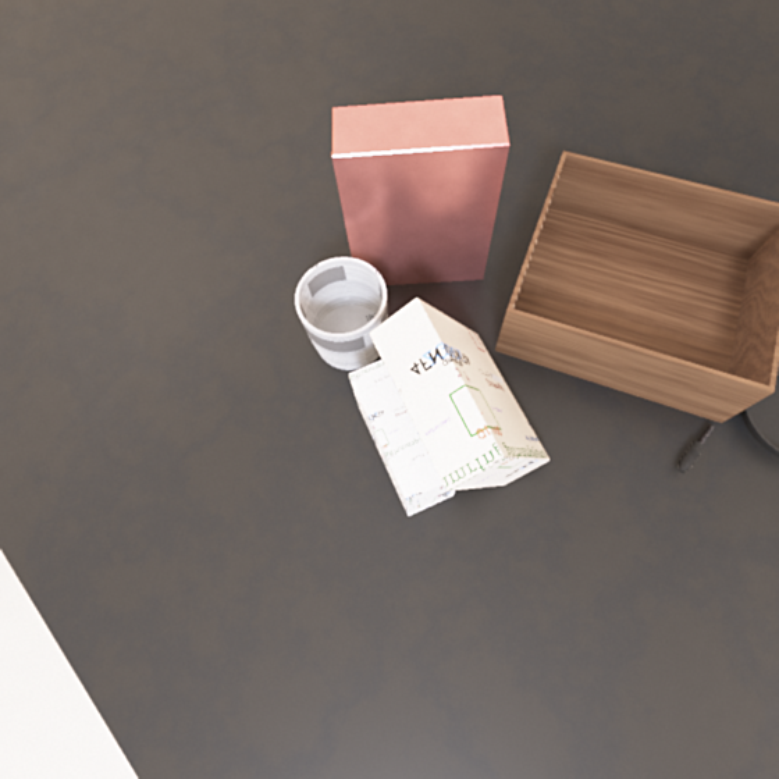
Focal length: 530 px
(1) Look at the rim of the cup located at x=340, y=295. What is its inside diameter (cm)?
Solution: 5.8
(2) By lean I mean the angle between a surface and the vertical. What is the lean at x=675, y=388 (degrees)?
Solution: 0
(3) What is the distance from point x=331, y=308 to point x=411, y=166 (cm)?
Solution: 13.6
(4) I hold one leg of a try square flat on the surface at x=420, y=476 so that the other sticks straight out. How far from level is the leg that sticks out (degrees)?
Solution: 90
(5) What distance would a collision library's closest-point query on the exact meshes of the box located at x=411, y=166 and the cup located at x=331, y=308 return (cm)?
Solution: 1.4
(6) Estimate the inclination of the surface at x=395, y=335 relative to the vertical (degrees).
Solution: 60
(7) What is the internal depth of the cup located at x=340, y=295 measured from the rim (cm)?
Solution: 5.6
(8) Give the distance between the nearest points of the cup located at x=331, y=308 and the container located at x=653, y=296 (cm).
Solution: 8.0
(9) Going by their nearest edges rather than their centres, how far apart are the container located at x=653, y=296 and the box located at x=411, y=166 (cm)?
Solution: 2.7
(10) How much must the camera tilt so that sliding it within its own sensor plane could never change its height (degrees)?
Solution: 22
